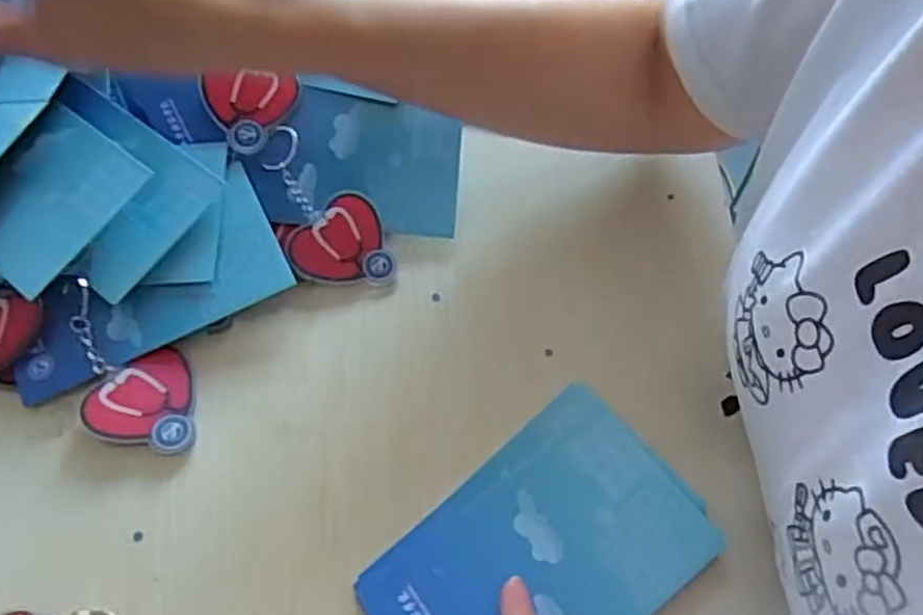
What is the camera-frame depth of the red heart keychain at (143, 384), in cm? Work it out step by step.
Opposite edges: (89, 290), (105, 442)
True span across the line of sight ~ 7.2 cm
Span in the image = sqrt((105 - 89)**2 + (442 - 290)**2) = 153 px
Focal length ~ 770 px
Depth = focal length * true span / span in the image = 770 * 7.2 / 153 = 36.2 cm
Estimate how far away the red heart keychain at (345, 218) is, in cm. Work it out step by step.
Opposite edges: (281, 165), (389, 283)
True span across the line of sight ~ 8.4 cm
Span in the image = sqrt((389 - 281)**2 + (283 - 165)**2) = 160 px
Depth = focal length * true span / span in the image = 770 * 8.4 / 160 = 40.4 cm
